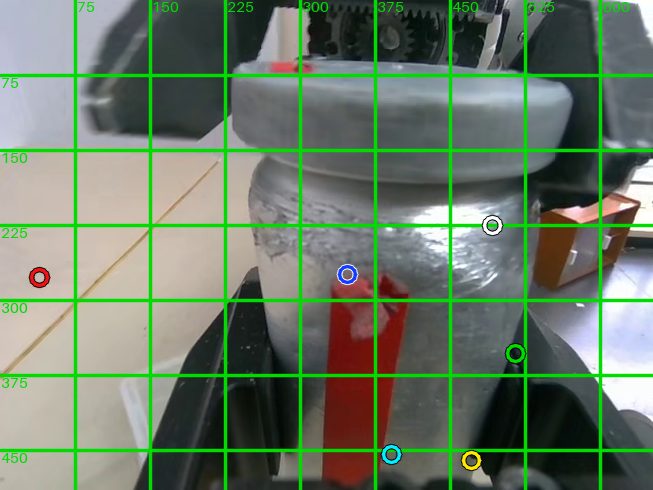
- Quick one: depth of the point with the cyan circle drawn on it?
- 6.5 cm
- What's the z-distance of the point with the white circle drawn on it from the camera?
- 5.4 cm
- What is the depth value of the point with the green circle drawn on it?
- 6.4 cm
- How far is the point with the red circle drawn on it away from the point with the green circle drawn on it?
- 43.7 cm
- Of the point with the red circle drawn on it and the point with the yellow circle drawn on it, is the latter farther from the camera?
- no
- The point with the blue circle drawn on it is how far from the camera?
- 5.4 cm
